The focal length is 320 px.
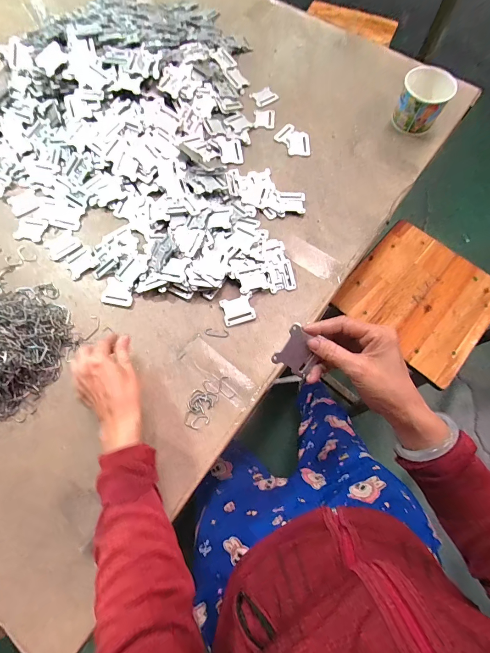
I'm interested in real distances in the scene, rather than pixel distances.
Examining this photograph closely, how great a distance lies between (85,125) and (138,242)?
0.805ft

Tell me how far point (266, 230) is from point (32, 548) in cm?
56.6

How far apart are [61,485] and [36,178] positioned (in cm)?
53.2

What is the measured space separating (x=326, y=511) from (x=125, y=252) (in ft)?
1.663

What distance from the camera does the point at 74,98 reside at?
0.581m

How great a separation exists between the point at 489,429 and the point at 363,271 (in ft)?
3.047

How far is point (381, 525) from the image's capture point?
42.8 centimetres

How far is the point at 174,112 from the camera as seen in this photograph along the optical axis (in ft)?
1.973

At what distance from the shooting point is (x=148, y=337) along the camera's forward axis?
1.630 feet

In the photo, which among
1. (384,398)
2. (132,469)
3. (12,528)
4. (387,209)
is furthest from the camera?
(387,209)

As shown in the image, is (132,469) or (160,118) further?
(160,118)

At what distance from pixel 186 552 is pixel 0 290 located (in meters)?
0.541

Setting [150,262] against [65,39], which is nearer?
[150,262]

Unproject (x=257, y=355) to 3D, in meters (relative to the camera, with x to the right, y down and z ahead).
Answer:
(0.019, 0.044, 0.490)

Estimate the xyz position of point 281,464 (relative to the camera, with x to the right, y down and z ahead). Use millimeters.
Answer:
(126, 484, 1112)

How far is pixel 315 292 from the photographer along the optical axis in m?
0.520

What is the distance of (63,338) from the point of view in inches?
19.27

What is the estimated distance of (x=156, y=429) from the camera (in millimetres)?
451

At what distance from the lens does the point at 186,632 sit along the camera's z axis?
11.52 inches

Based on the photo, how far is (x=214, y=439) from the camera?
449mm

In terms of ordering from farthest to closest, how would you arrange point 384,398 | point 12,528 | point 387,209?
point 387,209 > point 12,528 > point 384,398

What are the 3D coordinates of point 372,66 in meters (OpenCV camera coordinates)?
(0.278, -0.568, 0.692)
